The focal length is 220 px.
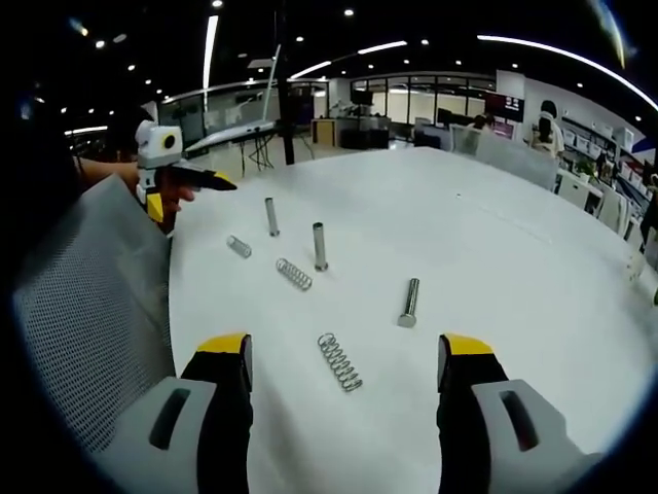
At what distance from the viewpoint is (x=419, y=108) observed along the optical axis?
429.5 cm

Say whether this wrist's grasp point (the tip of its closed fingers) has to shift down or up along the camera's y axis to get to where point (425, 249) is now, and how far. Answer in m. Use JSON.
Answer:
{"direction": "up", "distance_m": 0.053}

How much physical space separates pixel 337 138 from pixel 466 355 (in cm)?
517.6

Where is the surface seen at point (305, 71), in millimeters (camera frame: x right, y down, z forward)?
(-847, -4635, 4499)

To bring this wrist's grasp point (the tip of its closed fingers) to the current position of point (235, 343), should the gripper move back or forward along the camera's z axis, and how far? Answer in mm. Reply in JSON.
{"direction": "back", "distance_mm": 50}

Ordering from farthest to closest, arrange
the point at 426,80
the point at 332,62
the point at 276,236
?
the point at 332,62
the point at 426,80
the point at 276,236

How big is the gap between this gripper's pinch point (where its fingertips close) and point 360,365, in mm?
50

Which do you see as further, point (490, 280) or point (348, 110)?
point (348, 110)

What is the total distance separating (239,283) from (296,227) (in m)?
0.14

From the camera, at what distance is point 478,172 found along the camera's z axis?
693mm

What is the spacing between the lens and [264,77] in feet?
13.06

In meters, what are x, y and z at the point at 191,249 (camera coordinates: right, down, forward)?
(-0.242, 0.011, 0.304)

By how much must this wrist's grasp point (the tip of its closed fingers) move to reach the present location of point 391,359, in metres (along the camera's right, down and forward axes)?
(0.041, 0.035, 0.032)

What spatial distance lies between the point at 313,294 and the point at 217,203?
38.8 cm

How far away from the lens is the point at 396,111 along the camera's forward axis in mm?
4684

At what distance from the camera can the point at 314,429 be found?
110 mm

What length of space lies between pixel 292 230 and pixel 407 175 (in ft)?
1.35

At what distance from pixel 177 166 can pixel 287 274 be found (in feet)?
0.81

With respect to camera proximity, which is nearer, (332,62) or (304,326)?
(304,326)

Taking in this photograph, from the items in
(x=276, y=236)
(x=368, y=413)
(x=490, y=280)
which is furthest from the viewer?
(x=276, y=236)

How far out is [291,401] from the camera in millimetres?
129

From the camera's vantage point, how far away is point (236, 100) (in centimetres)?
407.4

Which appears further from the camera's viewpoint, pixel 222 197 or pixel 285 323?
pixel 222 197

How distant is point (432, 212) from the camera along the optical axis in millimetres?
383

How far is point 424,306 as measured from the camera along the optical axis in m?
0.20

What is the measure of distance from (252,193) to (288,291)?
353 mm

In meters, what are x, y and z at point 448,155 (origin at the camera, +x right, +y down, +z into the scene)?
(0.551, -0.430, 0.912)
